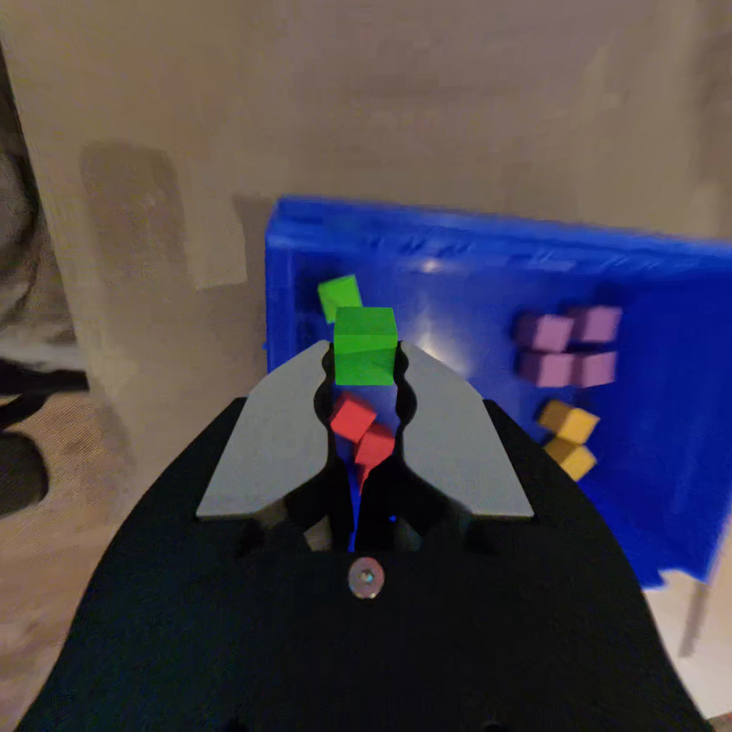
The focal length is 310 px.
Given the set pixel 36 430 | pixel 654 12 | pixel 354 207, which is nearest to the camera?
pixel 354 207

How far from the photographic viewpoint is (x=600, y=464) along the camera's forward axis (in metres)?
0.276

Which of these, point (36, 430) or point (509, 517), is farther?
point (36, 430)

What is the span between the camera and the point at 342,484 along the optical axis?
0.217 meters

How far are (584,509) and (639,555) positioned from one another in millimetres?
238

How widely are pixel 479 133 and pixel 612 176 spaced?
0.117m

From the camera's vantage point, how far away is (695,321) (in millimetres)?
209

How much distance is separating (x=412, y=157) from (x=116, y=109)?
0.610ft

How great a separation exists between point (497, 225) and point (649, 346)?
7.70 inches

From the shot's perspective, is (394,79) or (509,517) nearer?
(509,517)

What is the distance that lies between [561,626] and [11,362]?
61.0cm

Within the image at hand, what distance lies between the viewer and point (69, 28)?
0.174 meters

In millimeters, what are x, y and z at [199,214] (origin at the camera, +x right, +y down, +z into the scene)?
(-111, -100, 204)

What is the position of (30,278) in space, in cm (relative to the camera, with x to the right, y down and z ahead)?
(-30.4, -8.0, 27.8)

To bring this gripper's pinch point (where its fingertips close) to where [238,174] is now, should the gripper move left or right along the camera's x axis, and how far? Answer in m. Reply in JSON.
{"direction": "left", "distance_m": 0.084}

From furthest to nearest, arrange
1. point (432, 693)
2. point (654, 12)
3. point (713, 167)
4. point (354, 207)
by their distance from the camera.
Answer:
point (713, 167), point (654, 12), point (354, 207), point (432, 693)

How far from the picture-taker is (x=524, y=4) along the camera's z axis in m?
0.209

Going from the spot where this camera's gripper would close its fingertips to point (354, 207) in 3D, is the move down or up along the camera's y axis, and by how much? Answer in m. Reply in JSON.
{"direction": "up", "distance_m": 0.055}

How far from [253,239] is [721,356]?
0.318 meters

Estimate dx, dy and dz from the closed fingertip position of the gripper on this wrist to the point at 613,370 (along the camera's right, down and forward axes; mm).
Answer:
(211, 12, 118)

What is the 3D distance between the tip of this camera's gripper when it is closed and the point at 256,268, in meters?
0.121

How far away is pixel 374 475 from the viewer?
168mm

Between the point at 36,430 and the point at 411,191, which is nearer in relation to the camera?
the point at 411,191

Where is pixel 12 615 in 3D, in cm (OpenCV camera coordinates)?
(-113.6, 80.0, 98.6)

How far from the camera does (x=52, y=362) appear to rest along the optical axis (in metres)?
0.348

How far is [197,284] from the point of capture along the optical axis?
0.697ft

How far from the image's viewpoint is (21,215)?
25.5cm
